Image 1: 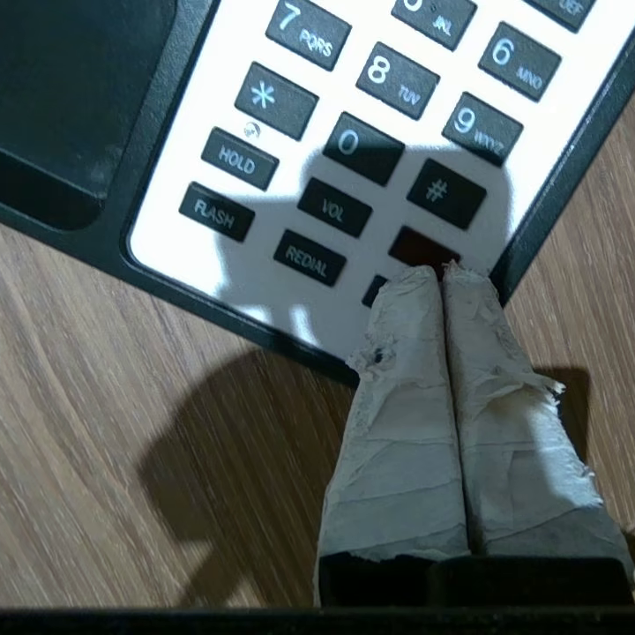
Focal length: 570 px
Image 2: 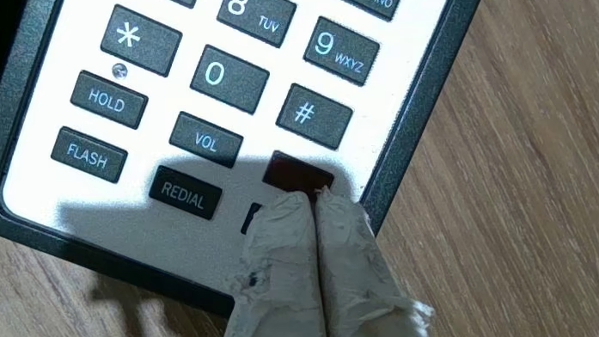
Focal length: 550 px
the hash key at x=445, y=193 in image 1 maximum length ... 14 mm
